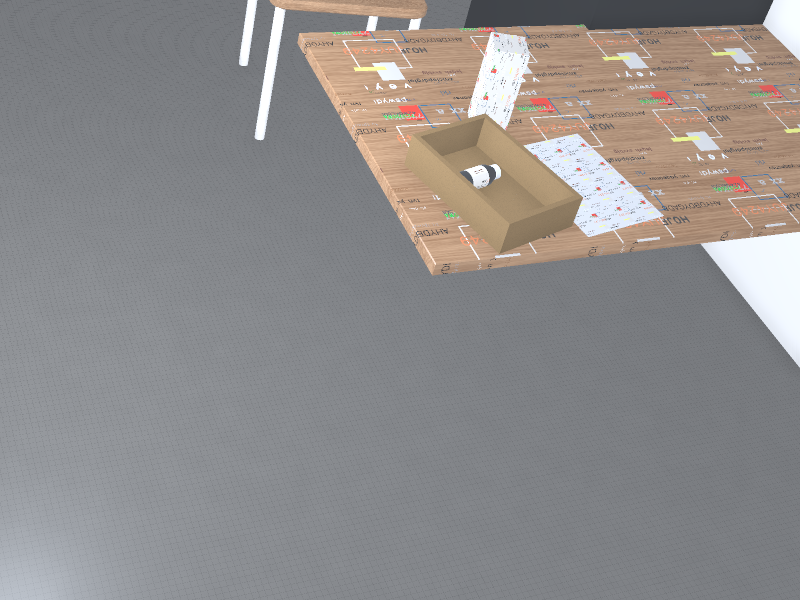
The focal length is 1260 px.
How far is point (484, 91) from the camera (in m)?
2.625
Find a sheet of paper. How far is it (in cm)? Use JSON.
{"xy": [595, 184], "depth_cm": 264.7}
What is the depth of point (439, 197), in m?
2.500
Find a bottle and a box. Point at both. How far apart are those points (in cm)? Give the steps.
Bottle: at (482, 175), depth ~ 251.3 cm
Box: at (500, 77), depth ~ 260.4 cm
Gap across the image ~ 21.6 cm
Depth gap = 260.4 - 251.3 = 9.1 cm
Distance = sqrt(gap across the image**2 + depth gap**2) = sqrt(21.6**2 + 9.1**2) = 23.4 cm
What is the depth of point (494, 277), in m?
3.396
